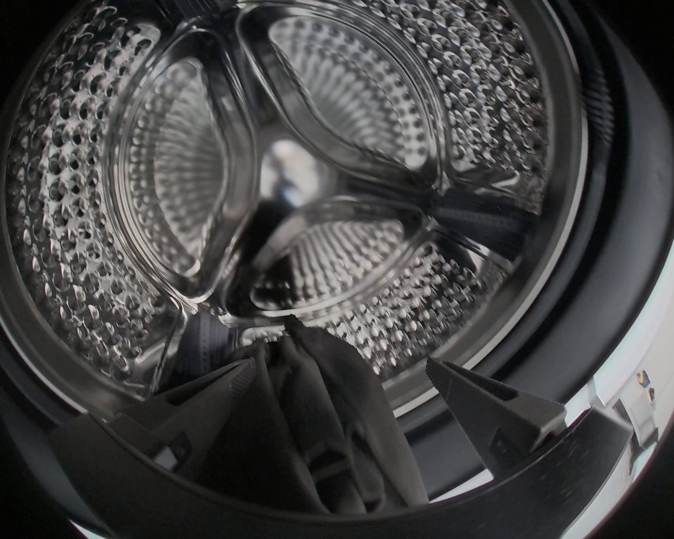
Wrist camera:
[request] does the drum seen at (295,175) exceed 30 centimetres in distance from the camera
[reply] No
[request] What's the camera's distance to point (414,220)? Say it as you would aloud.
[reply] Thirty-one centimetres
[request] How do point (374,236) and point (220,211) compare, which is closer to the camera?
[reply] Point (220,211)
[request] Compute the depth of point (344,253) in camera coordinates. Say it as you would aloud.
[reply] Thirty centimetres
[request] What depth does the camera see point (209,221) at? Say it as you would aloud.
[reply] Nineteen centimetres
